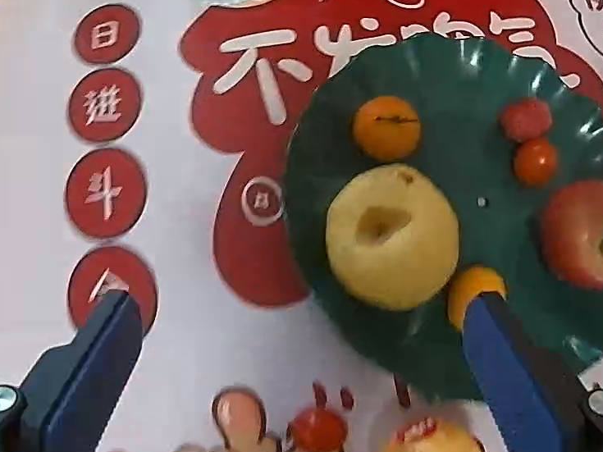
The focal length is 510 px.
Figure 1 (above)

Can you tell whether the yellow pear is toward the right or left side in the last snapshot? right
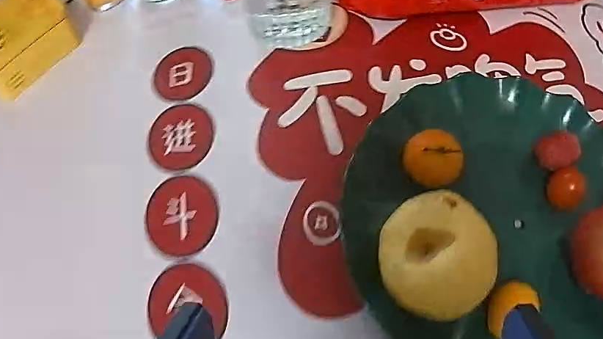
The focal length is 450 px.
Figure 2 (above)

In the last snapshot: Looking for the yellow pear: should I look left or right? right
